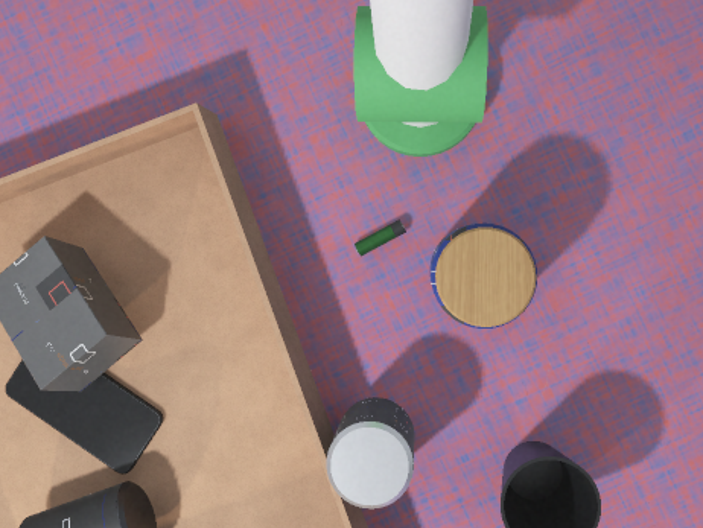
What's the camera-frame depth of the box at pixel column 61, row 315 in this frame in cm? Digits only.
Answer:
74.4
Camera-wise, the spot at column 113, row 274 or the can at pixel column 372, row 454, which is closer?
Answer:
can at pixel column 372, row 454
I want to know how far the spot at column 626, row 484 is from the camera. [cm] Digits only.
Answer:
79.1
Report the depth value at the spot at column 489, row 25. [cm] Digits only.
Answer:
78.5
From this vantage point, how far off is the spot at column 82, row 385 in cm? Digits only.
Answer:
78.9
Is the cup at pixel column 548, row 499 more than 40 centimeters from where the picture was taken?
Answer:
yes
